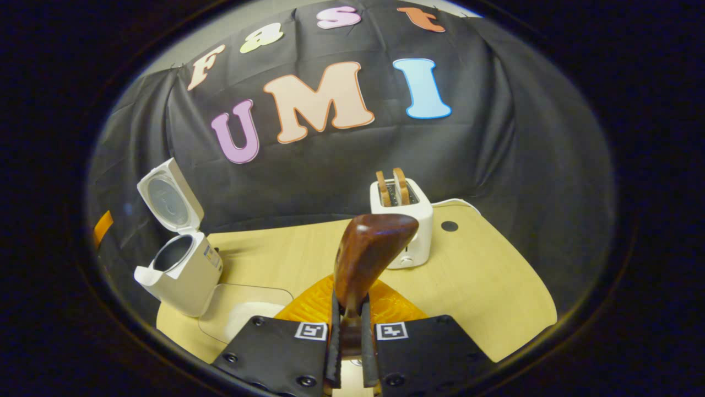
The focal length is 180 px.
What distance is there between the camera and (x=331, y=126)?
59.0 centimetres

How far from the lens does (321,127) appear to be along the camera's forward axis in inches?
23.26

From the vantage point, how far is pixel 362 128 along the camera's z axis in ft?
1.94

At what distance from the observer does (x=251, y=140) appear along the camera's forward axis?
604mm

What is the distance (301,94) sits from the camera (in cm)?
51.8

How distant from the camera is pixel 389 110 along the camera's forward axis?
21.53 inches

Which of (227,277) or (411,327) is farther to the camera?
(227,277)

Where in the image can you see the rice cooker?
[179, 276]

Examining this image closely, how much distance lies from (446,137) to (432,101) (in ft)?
0.54

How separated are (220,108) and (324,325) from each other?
2.964 ft

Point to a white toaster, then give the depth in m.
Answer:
(424,231), 0.326 m

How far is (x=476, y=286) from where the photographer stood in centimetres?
27.4

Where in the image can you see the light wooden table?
(484, 286)

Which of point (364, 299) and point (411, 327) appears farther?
point (364, 299)

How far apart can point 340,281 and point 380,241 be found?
38 mm

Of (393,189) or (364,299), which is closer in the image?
(364,299)

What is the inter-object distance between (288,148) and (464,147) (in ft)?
2.27

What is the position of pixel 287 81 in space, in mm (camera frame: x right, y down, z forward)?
(-246, -523, 488)

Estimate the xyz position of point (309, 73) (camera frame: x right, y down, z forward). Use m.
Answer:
(-0.160, -0.553, 0.477)

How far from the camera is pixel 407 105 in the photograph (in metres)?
0.53
